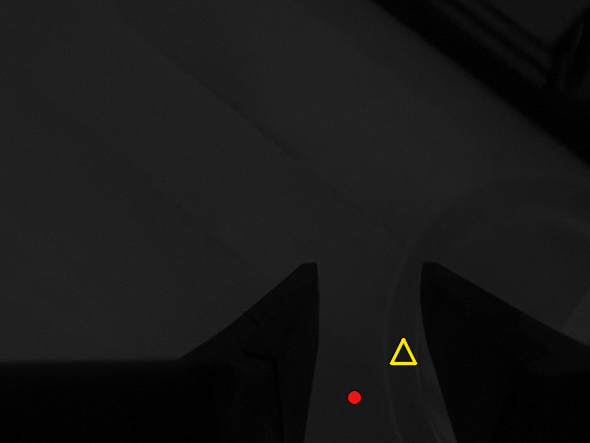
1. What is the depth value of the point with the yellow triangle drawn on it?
157 millimeters.
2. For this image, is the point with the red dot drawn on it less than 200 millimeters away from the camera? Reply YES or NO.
YES.
